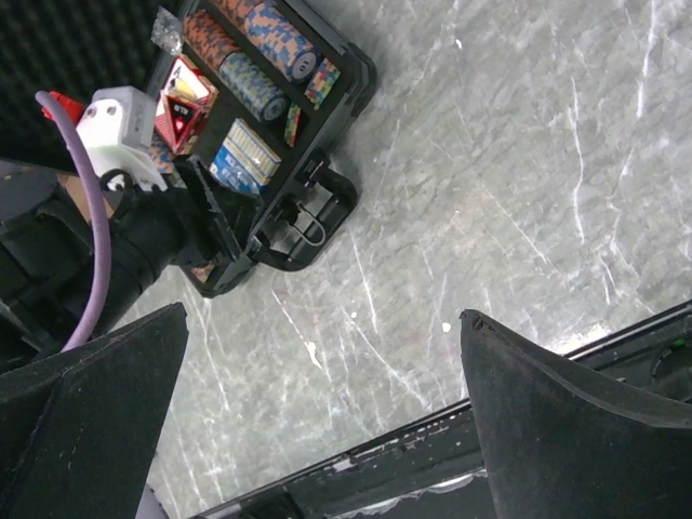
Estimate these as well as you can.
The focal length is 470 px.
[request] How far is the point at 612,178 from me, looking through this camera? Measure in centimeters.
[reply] 37.3 cm.
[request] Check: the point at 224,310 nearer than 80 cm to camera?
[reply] Yes.
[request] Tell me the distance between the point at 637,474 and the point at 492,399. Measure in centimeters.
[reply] 5.7 cm.
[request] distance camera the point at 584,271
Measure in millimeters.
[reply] 399 mm.
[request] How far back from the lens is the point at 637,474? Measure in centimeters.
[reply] 6.1 cm.
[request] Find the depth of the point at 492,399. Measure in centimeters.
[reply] 11.7 cm.
